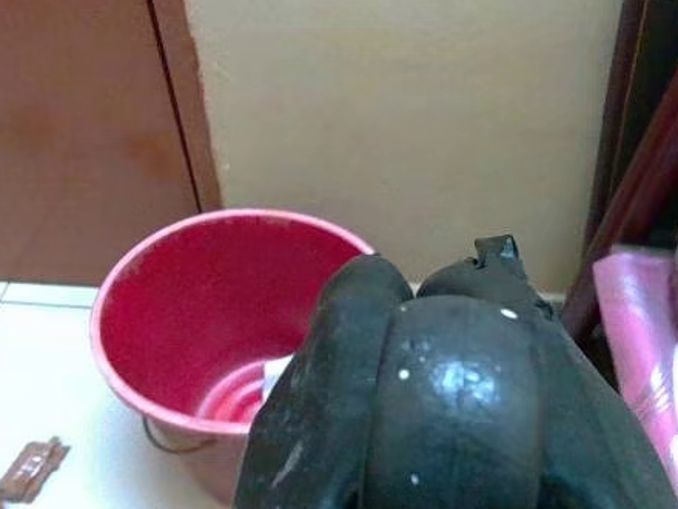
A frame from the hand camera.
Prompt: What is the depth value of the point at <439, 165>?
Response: about 71.9 cm

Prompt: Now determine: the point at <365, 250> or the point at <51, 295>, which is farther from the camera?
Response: the point at <51, 295>

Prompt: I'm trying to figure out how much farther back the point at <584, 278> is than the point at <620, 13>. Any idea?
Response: about 11.4 cm

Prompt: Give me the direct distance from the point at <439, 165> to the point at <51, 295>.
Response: about 62.0 cm

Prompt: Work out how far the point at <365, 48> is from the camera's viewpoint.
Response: about 62.2 cm

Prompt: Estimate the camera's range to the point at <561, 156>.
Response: about 68.1 cm

